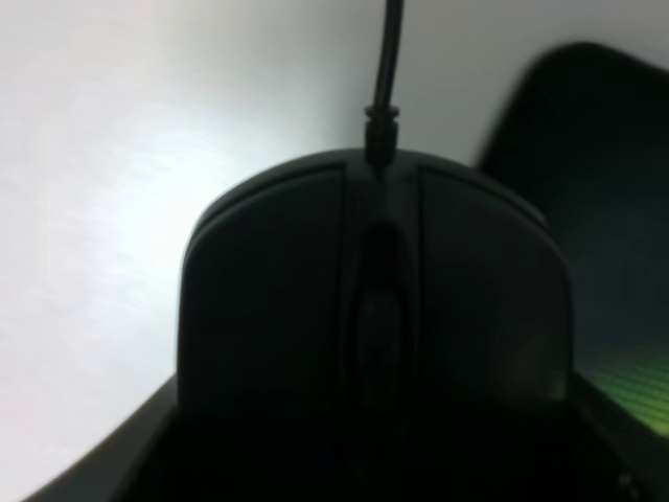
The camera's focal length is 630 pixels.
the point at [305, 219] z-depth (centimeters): 8.5
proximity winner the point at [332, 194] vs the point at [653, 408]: point at [332, 194]
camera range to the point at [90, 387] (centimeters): 22.0
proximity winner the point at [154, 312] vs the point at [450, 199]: point at [450, 199]
